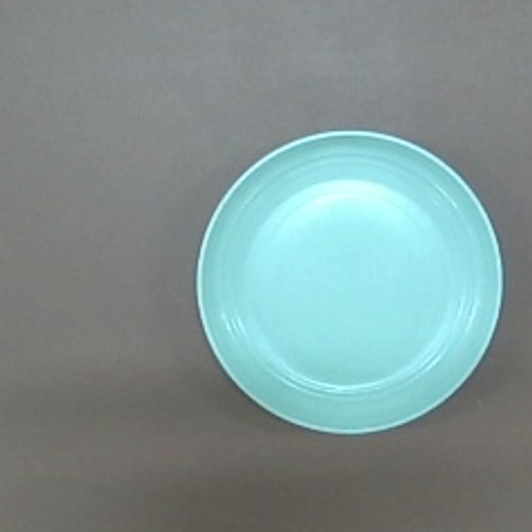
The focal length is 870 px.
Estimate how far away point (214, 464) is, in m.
0.601
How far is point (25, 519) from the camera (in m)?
0.604
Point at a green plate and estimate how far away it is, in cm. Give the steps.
Pixel: (350, 257)
Opposite edges: (199, 282), (501, 282)
Apparent size = 501 - 199 = 302 px
Actual size ≈ 19.7 cm
Depth = focal length * actual size / apparent size = 870 * 19.7 / 302 = 56.8 cm
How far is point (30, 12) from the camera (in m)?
0.556
